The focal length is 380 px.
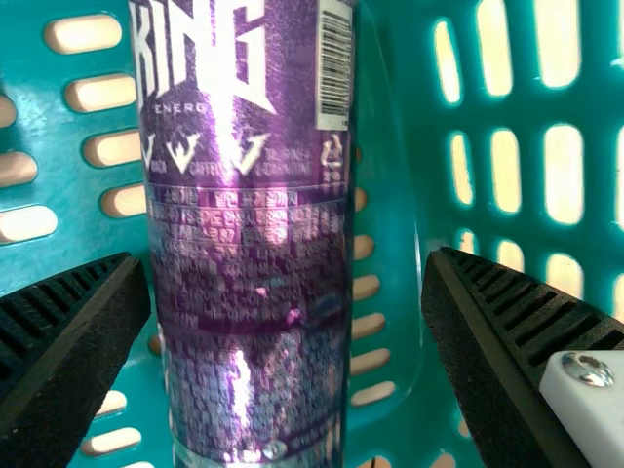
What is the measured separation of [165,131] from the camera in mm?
80

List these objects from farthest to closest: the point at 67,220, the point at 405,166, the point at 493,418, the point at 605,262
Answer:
the point at 405,166 → the point at 67,220 → the point at 605,262 → the point at 493,418

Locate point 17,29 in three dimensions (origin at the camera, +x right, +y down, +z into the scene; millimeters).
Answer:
(-86, -58, 110)

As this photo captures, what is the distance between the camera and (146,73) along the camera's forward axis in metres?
0.081

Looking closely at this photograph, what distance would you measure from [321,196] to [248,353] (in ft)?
0.128

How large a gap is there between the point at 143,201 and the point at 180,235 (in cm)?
5.5

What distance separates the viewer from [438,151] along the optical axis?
134 mm

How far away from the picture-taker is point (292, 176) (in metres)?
0.081

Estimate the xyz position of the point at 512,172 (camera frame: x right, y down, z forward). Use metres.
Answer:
(0.058, -0.016, 0.110)

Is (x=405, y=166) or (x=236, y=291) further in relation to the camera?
(x=405, y=166)

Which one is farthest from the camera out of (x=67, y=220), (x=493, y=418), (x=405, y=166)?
(x=405, y=166)

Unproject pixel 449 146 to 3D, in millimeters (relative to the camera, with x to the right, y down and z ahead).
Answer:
(47, -28, 129)

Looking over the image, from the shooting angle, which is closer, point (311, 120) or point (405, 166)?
point (311, 120)

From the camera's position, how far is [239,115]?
76 mm

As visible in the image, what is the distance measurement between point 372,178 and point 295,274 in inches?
2.91

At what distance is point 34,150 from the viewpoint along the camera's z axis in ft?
0.390

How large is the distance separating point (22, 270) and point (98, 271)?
0.041m

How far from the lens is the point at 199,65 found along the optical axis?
0.245 ft

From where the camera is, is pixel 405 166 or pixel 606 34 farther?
pixel 405 166

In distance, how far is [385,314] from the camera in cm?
16.4

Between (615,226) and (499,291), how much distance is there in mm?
30

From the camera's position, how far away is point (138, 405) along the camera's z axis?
147 millimetres

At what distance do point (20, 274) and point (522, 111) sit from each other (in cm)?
16.2
